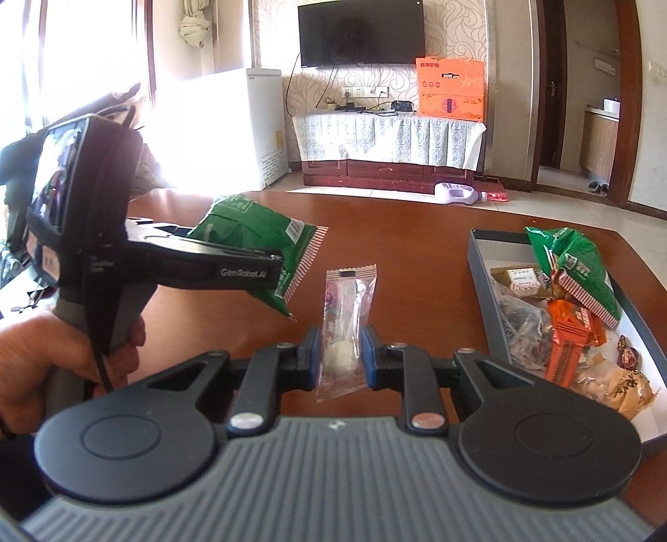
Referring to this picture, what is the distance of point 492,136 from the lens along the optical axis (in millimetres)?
1961

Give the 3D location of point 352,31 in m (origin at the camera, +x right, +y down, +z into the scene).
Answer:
(0.086, -1.664, 1.821)

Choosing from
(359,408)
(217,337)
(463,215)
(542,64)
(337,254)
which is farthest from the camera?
(542,64)

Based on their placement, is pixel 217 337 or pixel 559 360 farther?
pixel 217 337

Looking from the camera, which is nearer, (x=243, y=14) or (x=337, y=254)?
(x=337, y=254)

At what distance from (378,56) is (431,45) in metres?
0.41

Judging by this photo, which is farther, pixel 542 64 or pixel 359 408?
pixel 542 64

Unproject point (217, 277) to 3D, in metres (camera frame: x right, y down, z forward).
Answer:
(-0.076, 0.011, 0.182)

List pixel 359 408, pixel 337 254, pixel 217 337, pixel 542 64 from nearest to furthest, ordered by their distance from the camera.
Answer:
pixel 359 408 → pixel 217 337 → pixel 337 254 → pixel 542 64

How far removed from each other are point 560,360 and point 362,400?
178mm

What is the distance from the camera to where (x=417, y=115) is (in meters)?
1.77

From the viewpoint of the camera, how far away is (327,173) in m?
2.13

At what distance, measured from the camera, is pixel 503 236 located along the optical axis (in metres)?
0.38

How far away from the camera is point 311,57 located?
2002 mm

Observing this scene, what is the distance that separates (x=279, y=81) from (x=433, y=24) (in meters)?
1.26

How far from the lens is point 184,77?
216.7 centimetres

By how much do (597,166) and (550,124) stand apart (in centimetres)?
70.8

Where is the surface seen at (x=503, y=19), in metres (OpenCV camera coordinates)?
(1.163, -1.705, 1.464)

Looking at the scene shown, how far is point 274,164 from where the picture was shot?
7.457ft

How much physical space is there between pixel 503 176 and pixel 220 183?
7.058 ft

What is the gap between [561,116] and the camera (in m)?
2.49

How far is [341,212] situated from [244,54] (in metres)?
2.46

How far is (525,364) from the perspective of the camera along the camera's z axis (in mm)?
229
